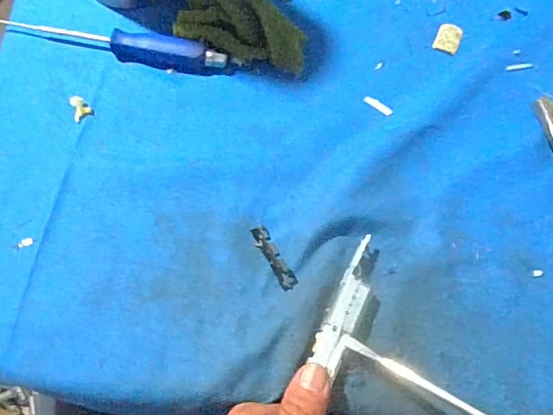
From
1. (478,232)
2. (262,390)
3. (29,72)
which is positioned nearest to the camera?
(262,390)

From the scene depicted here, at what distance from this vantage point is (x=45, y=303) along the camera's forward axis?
0.312 meters

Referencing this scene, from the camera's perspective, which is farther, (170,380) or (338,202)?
(338,202)

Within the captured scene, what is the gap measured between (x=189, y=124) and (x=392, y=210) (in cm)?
16.0

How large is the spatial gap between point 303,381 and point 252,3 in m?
0.268

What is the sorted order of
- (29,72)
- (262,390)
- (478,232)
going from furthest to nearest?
(29,72) > (478,232) > (262,390)

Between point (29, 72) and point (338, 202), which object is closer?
point (338, 202)

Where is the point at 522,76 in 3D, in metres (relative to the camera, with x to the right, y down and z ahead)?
(0.185, -0.099, 0.384)

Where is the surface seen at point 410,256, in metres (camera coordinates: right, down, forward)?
(0.088, 0.032, 0.330)

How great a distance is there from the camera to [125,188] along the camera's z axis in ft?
1.122

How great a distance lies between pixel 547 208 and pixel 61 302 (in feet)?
1.088

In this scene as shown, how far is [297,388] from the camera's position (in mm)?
275

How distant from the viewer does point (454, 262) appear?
1.085 feet

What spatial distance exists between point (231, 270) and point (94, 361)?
103 mm

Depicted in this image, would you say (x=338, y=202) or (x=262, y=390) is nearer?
(x=262, y=390)

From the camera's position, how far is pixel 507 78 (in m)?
0.382

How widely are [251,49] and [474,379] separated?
274mm

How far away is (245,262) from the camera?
0.327 meters

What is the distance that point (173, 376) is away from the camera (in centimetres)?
29.8

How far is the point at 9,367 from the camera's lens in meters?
0.297

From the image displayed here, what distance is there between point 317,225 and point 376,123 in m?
0.092

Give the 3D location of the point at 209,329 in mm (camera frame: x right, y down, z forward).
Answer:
(-43, 78, 309)

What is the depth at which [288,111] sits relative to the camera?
370 millimetres
